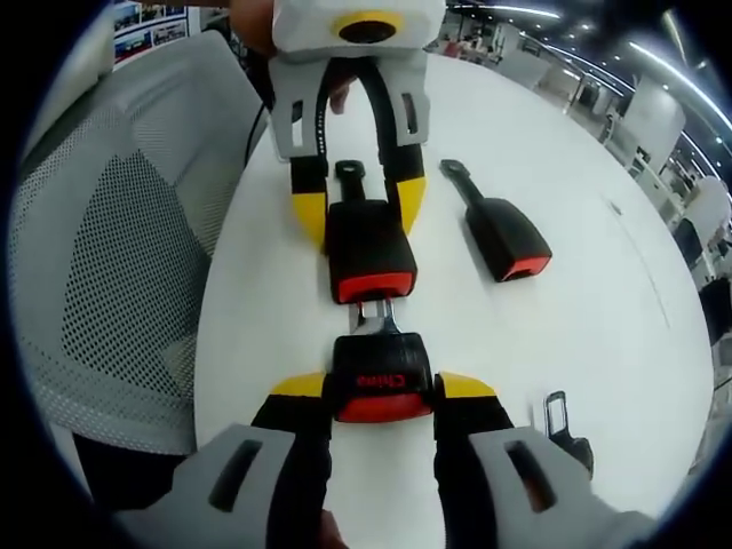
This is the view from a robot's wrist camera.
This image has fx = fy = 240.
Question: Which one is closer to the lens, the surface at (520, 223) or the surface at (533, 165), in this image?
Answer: the surface at (520, 223)

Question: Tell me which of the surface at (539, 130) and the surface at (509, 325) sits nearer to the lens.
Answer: the surface at (509, 325)

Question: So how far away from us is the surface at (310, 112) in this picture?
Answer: 10.8 centimeters

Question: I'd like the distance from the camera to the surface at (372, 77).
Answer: 11.0 centimeters

